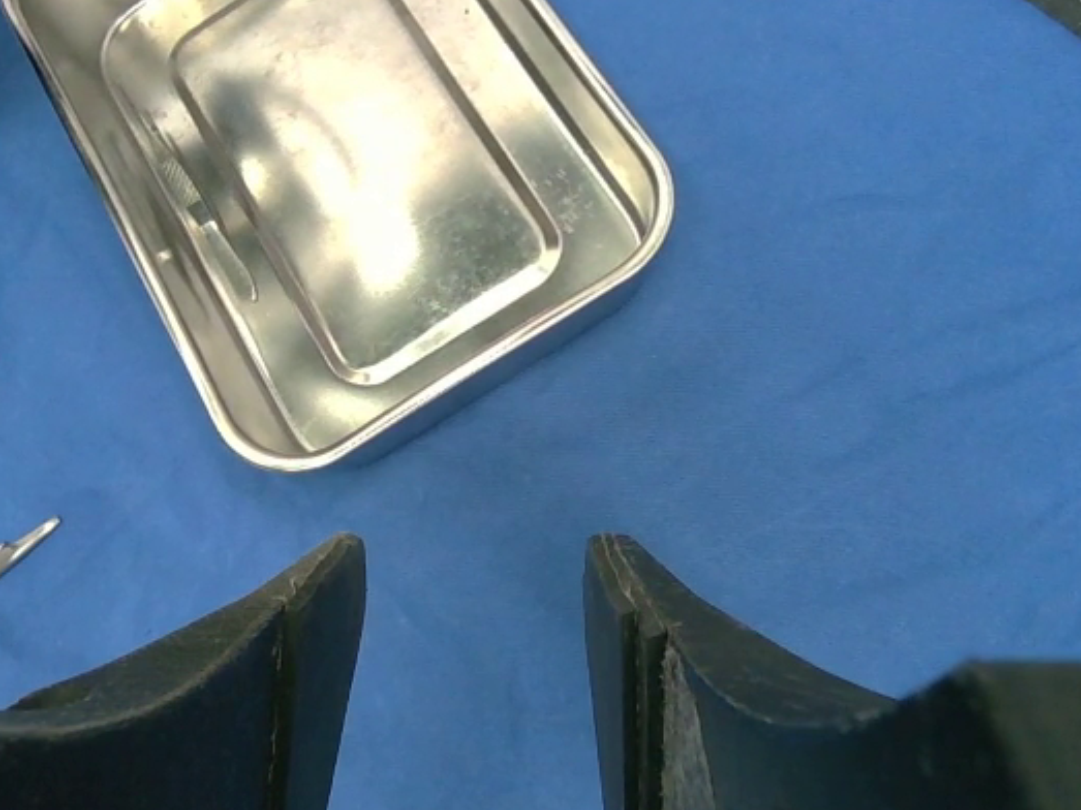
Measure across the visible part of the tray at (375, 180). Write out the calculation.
Physical span ≈ 15.6 cm
Opposite edges: (125, 237), (554, 19)
Span in pixels = sqrt((554 - 125)^2 + (237 - 19)^2) = 481 px
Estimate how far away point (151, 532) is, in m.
0.292
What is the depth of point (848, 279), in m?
0.270
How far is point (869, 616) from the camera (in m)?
0.251
